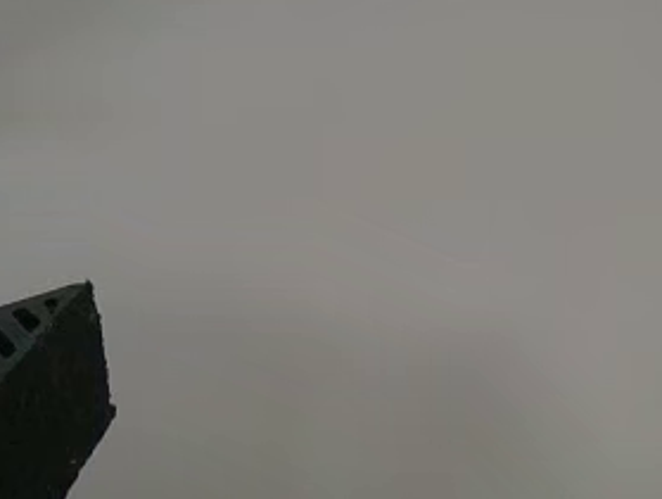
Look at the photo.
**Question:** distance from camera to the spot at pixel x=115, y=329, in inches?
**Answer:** 13.3 in

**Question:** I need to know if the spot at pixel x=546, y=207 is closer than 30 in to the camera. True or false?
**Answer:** True

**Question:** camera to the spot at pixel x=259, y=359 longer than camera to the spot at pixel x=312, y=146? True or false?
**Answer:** False

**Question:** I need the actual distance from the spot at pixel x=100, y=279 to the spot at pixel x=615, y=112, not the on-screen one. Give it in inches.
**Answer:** 8.5 in

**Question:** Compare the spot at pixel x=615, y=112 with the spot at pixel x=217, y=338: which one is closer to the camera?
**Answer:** The spot at pixel x=217, y=338

